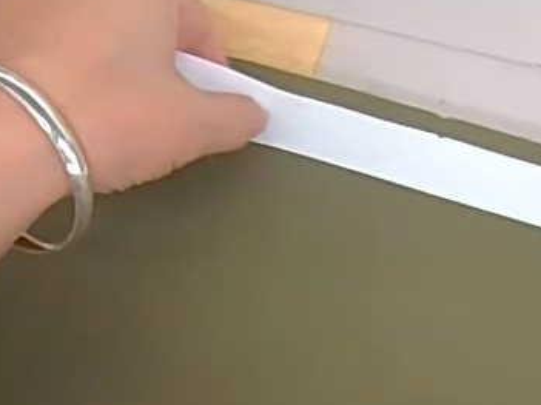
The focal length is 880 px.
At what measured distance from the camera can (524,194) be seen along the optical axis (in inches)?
12.69

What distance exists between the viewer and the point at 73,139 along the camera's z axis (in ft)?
0.812

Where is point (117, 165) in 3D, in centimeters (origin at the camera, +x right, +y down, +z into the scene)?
(-4.4, -1.1, 26.0)

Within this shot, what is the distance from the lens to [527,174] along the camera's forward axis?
1.062 ft

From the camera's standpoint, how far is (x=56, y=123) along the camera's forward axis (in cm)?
24.6

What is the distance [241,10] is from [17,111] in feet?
0.431

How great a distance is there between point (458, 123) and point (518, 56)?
4.4cm

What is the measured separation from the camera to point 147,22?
26.7cm

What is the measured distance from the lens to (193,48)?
1.036 feet

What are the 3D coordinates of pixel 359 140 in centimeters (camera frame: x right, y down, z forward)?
(3.4, -2.3, 32.8)

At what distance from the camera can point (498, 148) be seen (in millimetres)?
327

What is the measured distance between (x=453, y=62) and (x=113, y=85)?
153 mm

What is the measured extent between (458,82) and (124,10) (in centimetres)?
14.3

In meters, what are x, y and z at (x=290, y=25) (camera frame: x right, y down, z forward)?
(0.008, -0.070, 0.351)

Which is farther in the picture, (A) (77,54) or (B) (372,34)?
(B) (372,34)

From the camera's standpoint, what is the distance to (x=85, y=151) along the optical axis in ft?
0.819

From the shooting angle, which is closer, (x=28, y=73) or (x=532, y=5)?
(x=28, y=73)

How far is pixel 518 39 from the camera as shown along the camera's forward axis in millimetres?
347

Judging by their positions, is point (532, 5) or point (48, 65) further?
point (532, 5)
